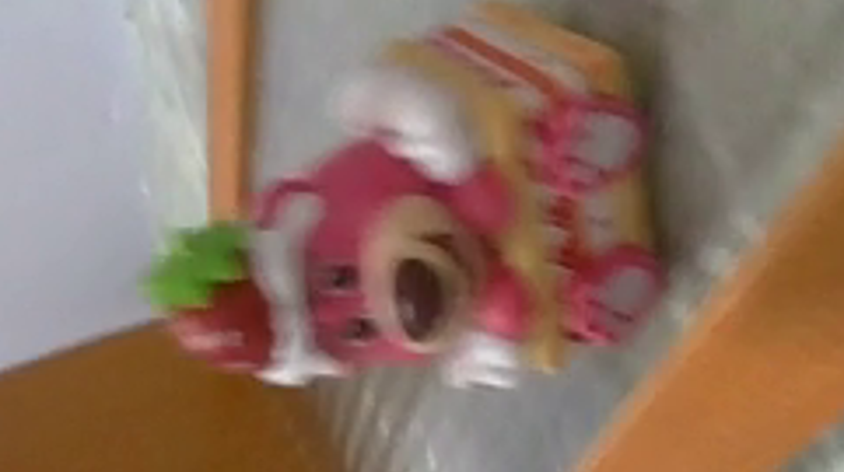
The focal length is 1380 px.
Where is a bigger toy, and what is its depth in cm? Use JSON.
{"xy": [474, 242], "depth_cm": 20.5}
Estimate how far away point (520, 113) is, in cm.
20.0
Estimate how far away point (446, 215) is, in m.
0.202
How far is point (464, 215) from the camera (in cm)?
20.3
